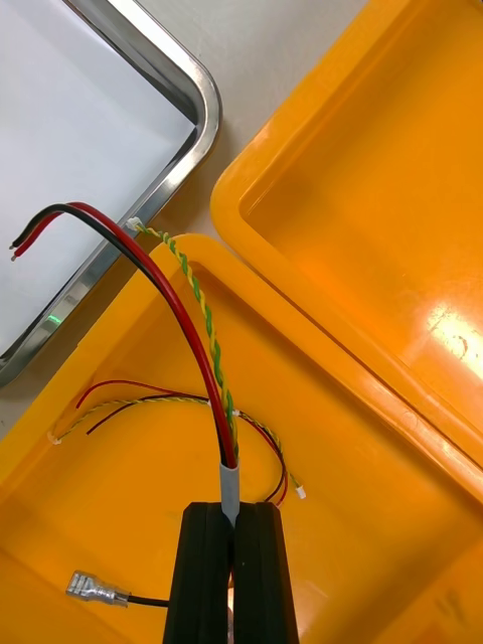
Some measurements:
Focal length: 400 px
<question>How far into the scene is the spot at pixel (416, 505), counting from the camera in mm?</question>
<answer>The distance between the lens and the spot at pixel (416, 505) is 304 mm.</answer>
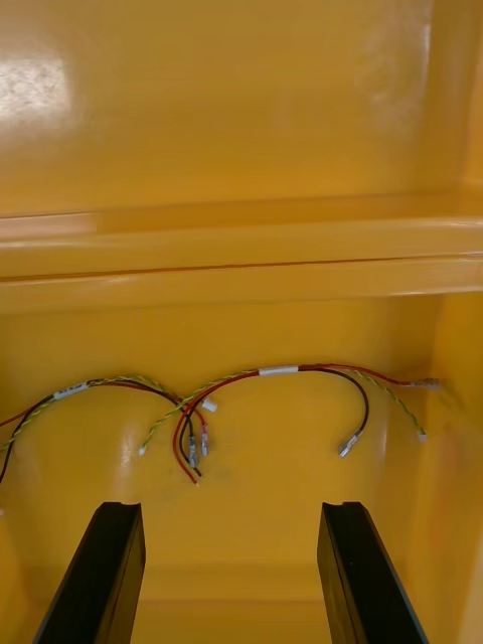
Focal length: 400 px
<question>How far into the scene is the spot at pixel (364, 238), counting from the camera in mm?</question>
<answer>The distance between the lens and the spot at pixel (364, 238) is 152 mm.</answer>
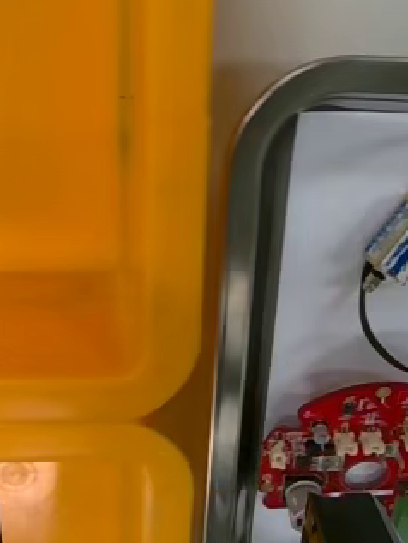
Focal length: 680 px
<question>How far into the scene is the spot at pixel (83, 211), counting from the camera in mm?</question>
<answer>The distance between the lens and the spot at pixel (83, 211) is 246 mm.</answer>
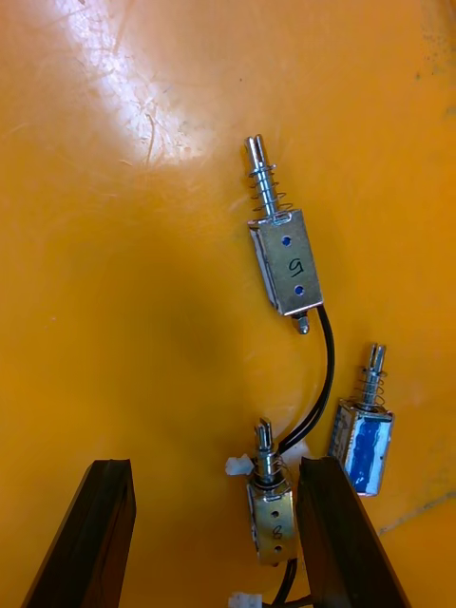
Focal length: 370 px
<question>How far into the scene is the spot at pixel (158, 208), counting from the camera in mm?</question>
<answer>The distance between the lens and the spot at pixel (158, 208) is 115 mm.</answer>
